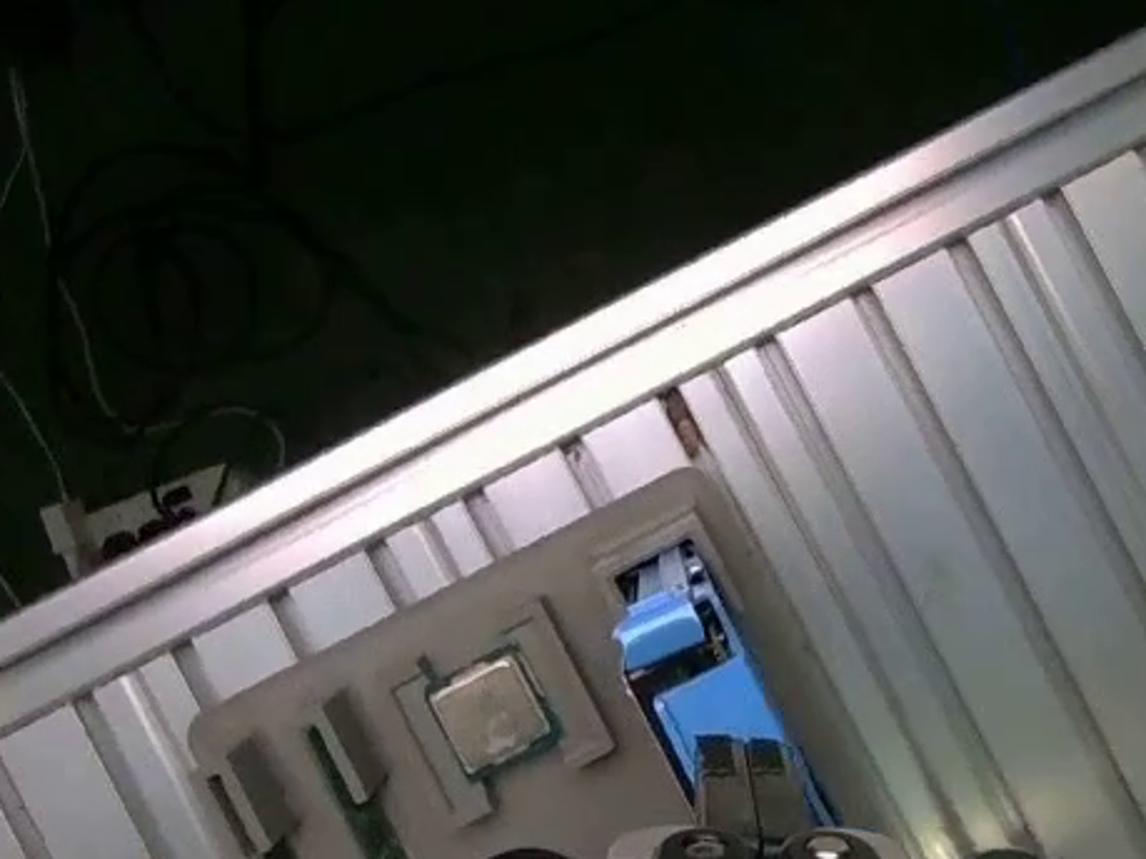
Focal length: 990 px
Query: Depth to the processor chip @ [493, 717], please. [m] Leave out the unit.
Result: 0.33
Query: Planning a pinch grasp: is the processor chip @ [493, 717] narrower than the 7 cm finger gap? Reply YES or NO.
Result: YES
